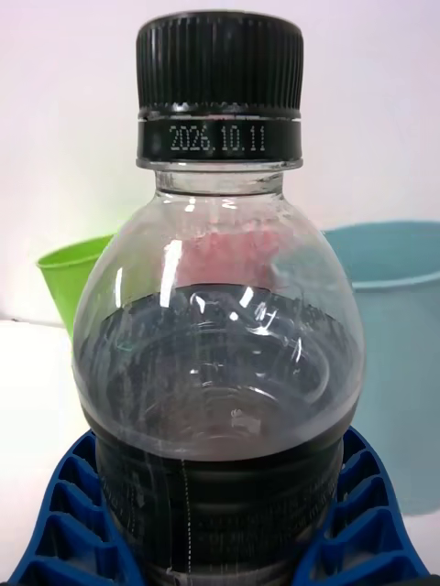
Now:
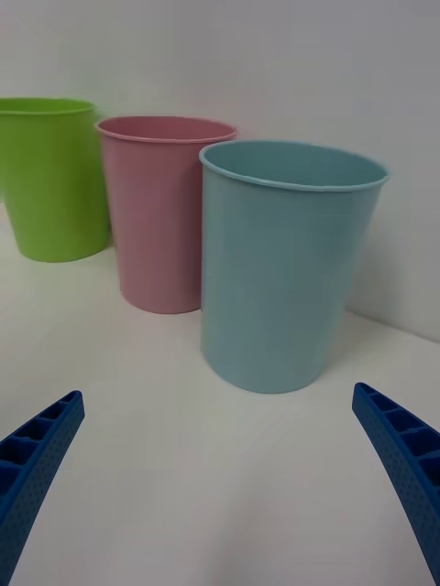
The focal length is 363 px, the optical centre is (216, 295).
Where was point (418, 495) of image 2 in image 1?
on the gripper
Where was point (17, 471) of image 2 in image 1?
on the gripper
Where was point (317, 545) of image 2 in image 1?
out of view
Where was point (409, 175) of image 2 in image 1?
out of view
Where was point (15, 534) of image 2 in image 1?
on the gripper
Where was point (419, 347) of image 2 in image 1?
out of view
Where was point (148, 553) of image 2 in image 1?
out of view
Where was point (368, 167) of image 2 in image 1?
out of view
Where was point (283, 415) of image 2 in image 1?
out of view
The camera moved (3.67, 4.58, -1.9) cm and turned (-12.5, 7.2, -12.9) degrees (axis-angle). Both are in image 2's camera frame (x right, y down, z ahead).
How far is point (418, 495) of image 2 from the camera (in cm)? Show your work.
Same point in image 1: it moves with the camera, so can't triangulate
Estimated depth: about 9.0 cm
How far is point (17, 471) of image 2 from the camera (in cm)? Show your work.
Same point in image 1: it moves with the camera, so can't triangulate
Estimated depth: about 9.6 cm
